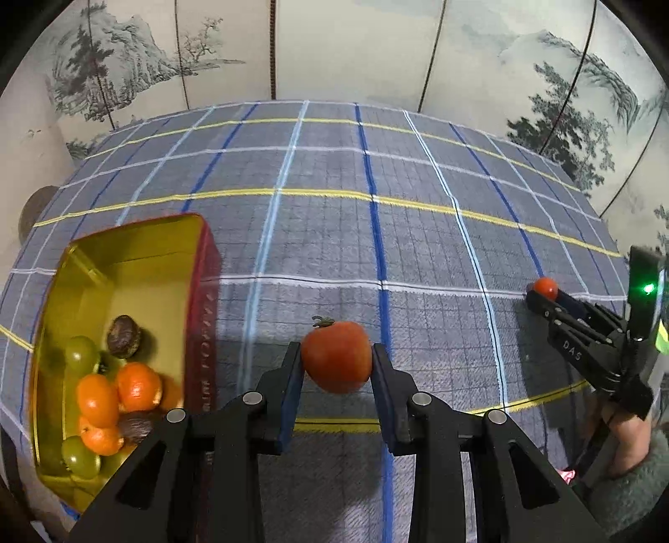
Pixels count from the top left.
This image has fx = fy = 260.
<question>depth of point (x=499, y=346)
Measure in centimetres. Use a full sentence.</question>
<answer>The distance between the lens and point (x=499, y=346) is 18.5 cm.</answer>
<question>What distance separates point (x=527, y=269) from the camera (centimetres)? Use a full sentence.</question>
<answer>Seen from the camera, point (x=527, y=269) lies at a depth of 23.6 cm.</answer>
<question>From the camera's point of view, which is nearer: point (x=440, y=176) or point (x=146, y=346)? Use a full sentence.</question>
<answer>From the camera's viewpoint, the closer of point (x=440, y=176) and point (x=146, y=346) is point (x=146, y=346).</answer>
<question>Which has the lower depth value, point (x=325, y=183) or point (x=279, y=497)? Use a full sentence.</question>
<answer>Comparing point (x=325, y=183) and point (x=279, y=497), the smaller distance from the camera belongs to point (x=279, y=497).</answer>
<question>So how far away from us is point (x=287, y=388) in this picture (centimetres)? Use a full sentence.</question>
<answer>The distance from the camera to point (x=287, y=388) is 8.1 cm.</answer>
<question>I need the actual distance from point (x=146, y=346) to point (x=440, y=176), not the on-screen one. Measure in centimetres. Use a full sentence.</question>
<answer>The estimated distance from point (x=440, y=176) to point (x=146, y=346) is 38.6 cm.</answer>
